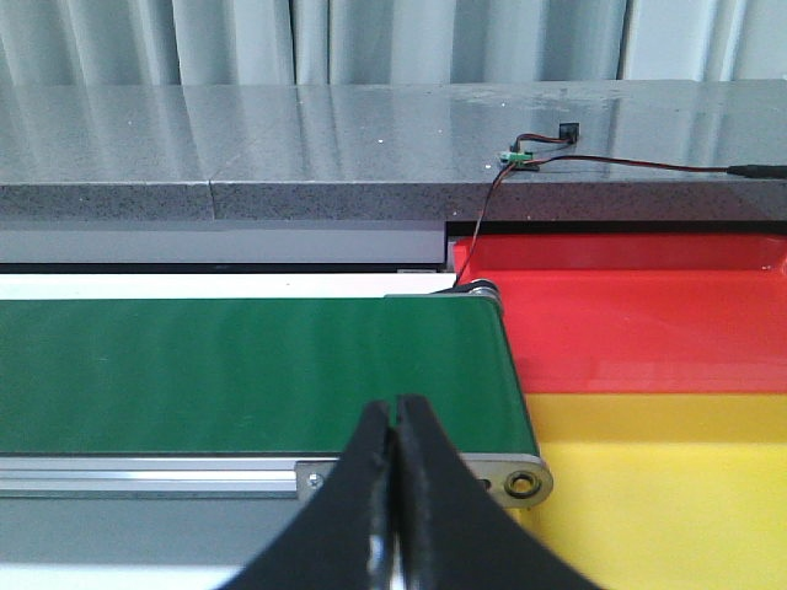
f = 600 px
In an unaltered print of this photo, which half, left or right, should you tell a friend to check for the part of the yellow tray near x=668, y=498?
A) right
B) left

A

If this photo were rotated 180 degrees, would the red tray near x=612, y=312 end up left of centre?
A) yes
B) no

A

